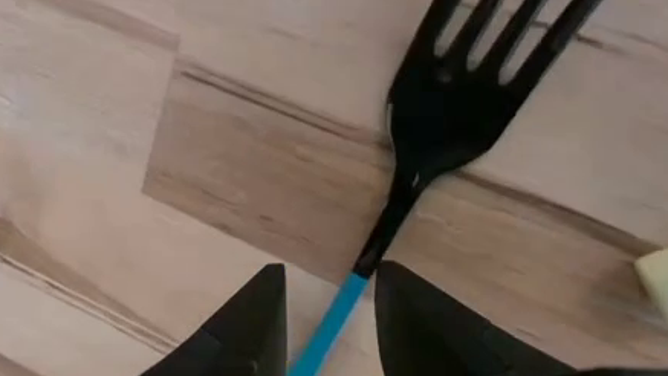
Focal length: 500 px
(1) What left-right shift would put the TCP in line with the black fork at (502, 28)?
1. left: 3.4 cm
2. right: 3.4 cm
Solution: 2
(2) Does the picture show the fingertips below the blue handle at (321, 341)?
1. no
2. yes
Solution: 1
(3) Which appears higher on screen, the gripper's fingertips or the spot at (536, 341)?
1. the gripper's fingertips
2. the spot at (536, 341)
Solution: 1
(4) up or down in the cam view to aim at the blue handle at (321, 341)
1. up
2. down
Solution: 2
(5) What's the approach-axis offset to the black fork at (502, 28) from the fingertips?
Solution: 0.9 cm
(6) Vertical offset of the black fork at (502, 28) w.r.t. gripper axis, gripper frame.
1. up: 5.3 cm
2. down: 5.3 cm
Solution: 1
